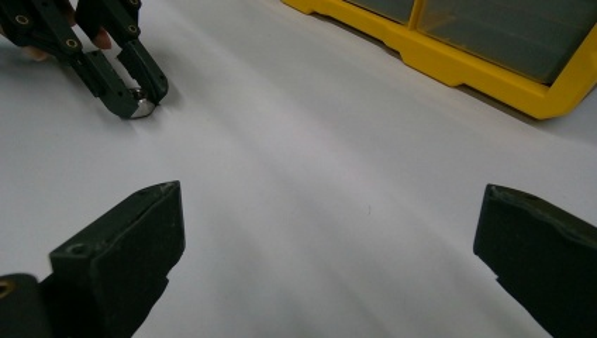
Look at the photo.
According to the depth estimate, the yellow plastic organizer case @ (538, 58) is 208 mm from the camera.
